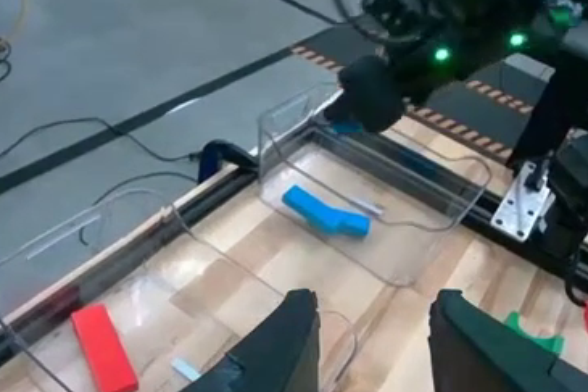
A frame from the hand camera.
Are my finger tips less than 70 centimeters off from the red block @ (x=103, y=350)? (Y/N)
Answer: Y.
